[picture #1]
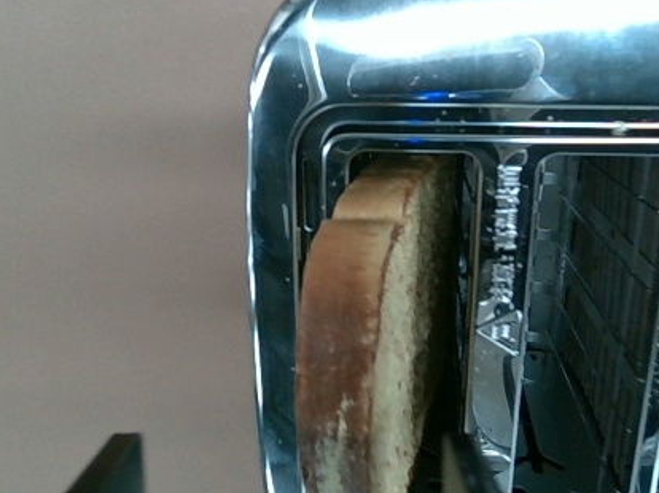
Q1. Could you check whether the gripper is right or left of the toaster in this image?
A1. left

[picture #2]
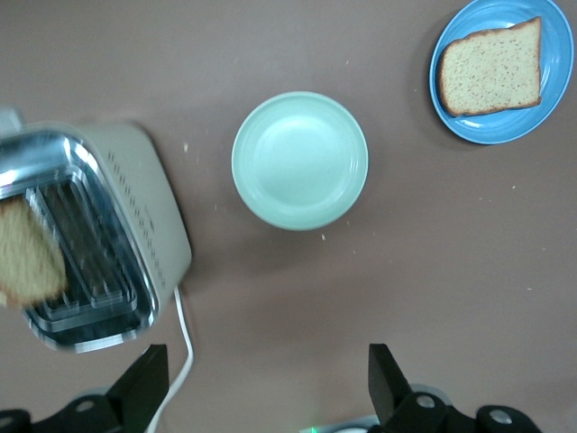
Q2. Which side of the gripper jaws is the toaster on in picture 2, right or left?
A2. left

